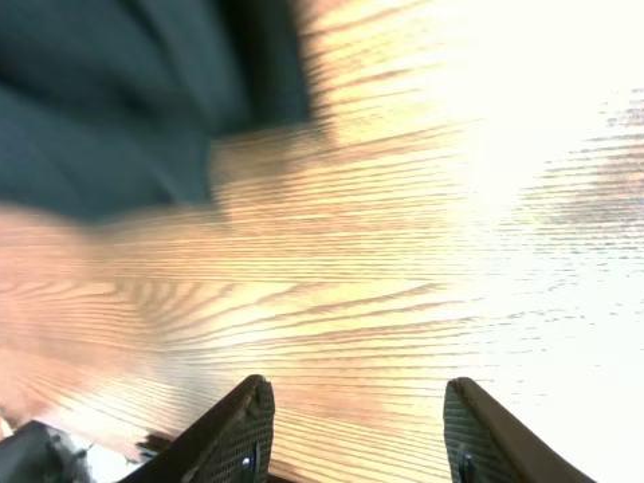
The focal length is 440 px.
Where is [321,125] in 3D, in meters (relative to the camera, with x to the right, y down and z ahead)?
(0.000, -0.072, 0.270)

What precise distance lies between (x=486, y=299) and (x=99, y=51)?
0.331m

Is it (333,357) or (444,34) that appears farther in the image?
(333,357)

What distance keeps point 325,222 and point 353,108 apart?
7.7cm

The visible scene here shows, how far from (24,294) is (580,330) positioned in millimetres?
686

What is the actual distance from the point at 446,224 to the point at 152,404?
43.6 cm

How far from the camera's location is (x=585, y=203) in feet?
0.653

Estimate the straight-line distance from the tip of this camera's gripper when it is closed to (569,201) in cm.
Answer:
16.6

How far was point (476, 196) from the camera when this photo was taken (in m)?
0.228

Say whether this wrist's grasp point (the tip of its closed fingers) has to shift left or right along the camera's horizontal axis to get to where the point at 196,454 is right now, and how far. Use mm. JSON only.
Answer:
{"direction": "left", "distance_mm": 25}

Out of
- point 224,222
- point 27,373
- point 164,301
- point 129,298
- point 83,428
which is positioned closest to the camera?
point 224,222

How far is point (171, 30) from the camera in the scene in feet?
0.991

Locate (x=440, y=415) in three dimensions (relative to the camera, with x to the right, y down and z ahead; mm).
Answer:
(81, 118, 289)

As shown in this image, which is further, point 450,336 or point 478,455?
point 450,336

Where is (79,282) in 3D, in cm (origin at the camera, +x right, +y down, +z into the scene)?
(-27.9, 4.7, 52.6)

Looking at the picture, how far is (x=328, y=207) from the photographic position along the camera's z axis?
28.8 cm

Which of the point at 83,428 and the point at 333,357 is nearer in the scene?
the point at 333,357

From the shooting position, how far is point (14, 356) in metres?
0.749

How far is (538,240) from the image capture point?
217mm

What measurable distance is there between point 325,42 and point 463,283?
162 mm

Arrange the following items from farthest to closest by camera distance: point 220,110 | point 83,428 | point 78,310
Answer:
point 83,428 → point 78,310 → point 220,110

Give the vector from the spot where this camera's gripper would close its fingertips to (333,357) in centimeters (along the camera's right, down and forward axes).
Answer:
(0.2, 5.3, 23.5)

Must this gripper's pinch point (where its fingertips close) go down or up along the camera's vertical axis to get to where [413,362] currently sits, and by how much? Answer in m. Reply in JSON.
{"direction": "down", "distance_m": 0.047}

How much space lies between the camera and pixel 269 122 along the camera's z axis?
29.3 centimetres

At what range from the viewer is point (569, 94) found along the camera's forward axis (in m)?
0.189

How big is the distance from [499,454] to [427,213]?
0.197m

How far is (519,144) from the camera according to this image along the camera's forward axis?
208mm
